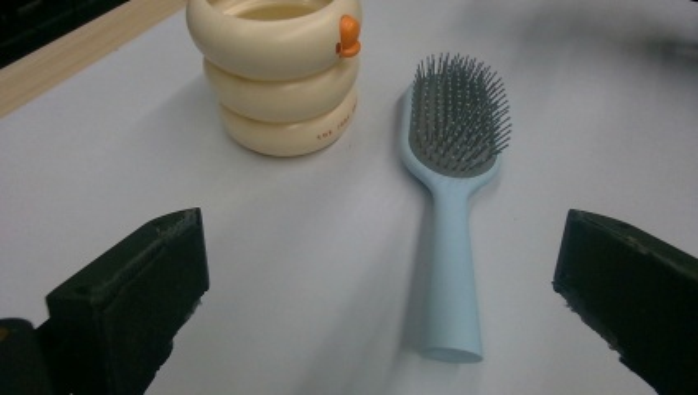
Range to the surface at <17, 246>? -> 217mm.
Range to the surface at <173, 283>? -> 72mm.
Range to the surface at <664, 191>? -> 258mm.
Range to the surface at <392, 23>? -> 371mm.
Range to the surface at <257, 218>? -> 233mm.
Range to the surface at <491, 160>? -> 237mm.
